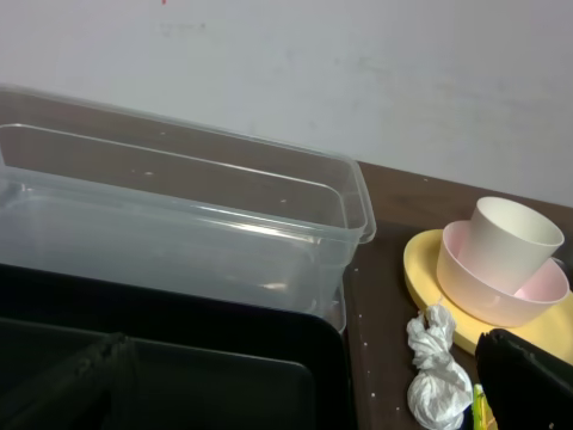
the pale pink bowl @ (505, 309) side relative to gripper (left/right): right
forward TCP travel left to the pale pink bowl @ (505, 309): 19.5 cm
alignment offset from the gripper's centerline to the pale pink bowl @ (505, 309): 17.4 cm to the right; 14.9 cm down
